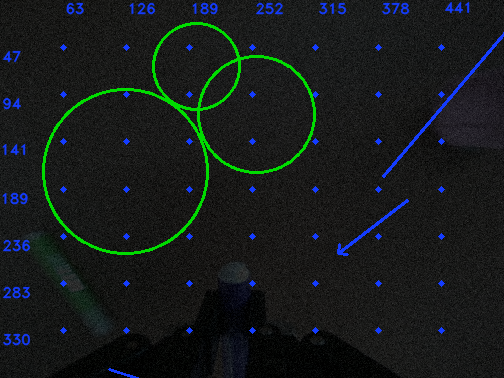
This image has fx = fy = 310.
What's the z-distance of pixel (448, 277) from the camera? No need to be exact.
40 cm

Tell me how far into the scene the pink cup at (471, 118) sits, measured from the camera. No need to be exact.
30 cm

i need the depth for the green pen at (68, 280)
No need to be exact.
32 cm

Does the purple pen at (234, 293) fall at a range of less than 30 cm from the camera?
yes

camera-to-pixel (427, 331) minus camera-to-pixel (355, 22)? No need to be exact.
10 cm

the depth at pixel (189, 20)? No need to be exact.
29 cm

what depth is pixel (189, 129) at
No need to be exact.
31 cm

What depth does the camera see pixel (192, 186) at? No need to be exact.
33 cm

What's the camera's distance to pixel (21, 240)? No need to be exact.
31 cm

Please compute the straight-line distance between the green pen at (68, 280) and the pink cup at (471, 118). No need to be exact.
45 cm

